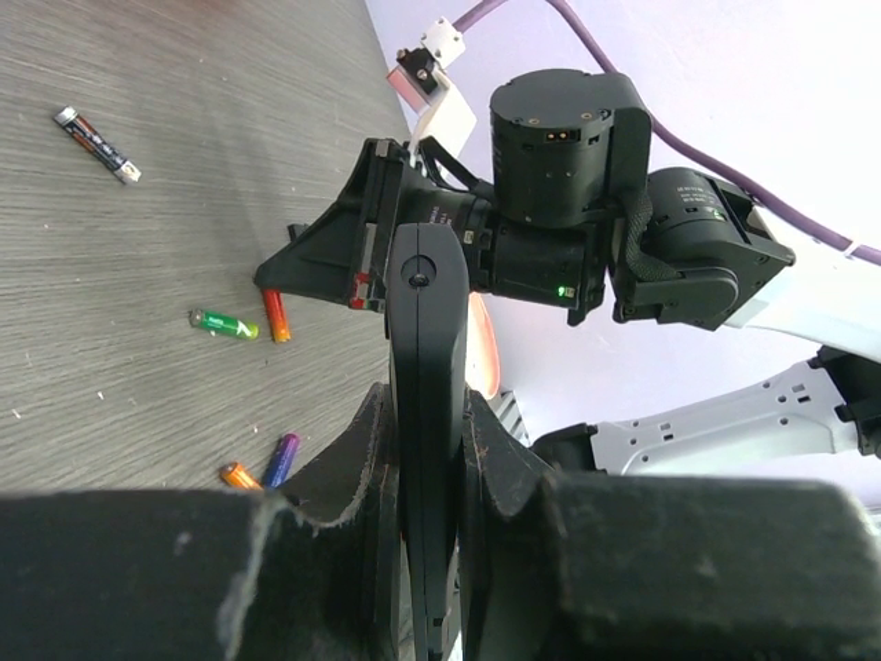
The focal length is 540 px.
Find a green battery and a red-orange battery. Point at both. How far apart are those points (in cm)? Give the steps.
Green battery: pixel (207, 320), depth ≈ 29.4 cm
Red-orange battery: pixel (273, 303), depth ≈ 35.4 cm
Difference in the image plane ≈ 2.1 cm
Depth difference = 35.4 - 29.4 = 6.0 cm
Distance = sqrt(difference in the image plane^2 + depth difference^2) = sqrt(2.1^2 + 6.0^2) = 6.4 cm
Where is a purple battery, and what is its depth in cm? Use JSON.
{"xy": [282, 460], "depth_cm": 31.7}
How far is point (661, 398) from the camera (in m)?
0.787
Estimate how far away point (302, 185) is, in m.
0.450
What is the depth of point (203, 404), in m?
0.284
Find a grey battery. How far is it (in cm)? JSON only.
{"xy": [69, 117], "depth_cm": 25.2}
